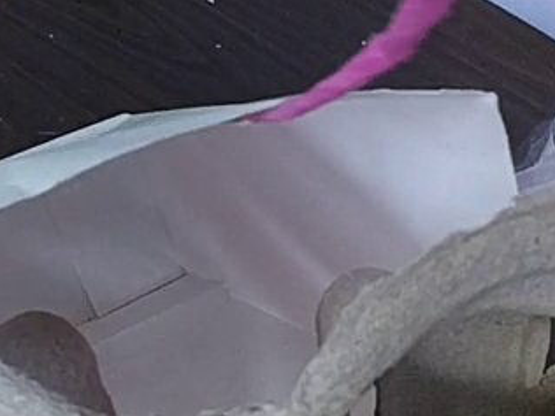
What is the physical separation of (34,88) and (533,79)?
42.6cm

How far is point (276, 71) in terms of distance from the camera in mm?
468

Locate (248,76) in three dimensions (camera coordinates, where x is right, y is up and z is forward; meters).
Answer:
(-0.023, 0.104, 0.463)

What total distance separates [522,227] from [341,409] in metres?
0.030

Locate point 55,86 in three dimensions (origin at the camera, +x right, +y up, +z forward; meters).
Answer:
(-0.176, 0.095, 0.443)

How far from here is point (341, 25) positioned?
496mm

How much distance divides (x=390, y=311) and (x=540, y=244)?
0.068 feet

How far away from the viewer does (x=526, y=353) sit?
9.4 centimetres

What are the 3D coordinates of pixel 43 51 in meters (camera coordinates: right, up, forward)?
(-0.195, 0.129, 0.458)

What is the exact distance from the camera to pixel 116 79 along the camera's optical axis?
17.77 inches

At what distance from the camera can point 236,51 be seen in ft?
1.554

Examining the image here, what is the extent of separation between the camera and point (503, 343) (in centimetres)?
9.1

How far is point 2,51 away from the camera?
455 millimetres

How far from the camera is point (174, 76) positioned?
457mm

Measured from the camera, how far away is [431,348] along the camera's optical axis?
8.6 centimetres
